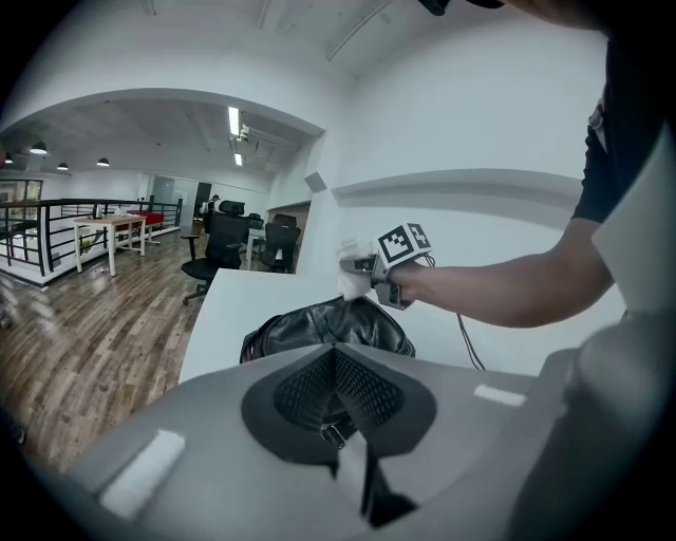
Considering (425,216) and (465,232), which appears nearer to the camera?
(465,232)

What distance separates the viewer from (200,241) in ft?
12.63

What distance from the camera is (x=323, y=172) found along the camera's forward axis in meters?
1.47

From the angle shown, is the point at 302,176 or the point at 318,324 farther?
the point at 302,176

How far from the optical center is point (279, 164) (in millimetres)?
4748

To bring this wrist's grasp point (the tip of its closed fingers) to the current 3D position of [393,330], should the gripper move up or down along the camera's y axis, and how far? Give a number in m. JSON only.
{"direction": "down", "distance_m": 0.070}

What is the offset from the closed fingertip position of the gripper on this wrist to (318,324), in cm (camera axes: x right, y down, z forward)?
(-4.5, 8.9, 26.9)

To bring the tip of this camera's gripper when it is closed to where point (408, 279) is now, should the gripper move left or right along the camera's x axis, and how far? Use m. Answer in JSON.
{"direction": "right", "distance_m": 0.124}

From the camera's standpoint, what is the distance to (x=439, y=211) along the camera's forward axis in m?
0.77

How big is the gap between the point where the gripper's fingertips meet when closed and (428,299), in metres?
0.21

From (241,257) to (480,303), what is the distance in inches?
164.41

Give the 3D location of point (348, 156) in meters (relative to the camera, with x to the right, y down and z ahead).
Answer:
(0.137, -1.046, 1.331)

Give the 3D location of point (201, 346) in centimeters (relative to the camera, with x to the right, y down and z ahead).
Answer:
(-29.2, 17.4, 27.1)

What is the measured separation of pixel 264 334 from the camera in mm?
328

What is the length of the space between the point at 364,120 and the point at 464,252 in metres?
1.42

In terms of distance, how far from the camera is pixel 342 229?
1585mm

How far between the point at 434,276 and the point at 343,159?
1590 mm

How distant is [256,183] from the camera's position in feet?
16.20

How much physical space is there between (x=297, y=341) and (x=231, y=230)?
1769mm

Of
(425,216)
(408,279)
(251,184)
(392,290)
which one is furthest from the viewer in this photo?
(251,184)

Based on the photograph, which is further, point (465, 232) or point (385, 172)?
point (385, 172)

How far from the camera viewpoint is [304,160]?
105.03 inches

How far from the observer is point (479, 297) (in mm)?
182

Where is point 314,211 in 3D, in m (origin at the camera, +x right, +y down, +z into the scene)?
(-0.220, -0.633, 1.756)

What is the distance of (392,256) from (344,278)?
5.54 inches

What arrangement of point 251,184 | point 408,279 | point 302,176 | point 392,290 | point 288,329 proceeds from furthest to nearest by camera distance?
point 251,184, point 302,176, point 288,329, point 392,290, point 408,279

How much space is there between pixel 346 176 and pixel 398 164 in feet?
1.89
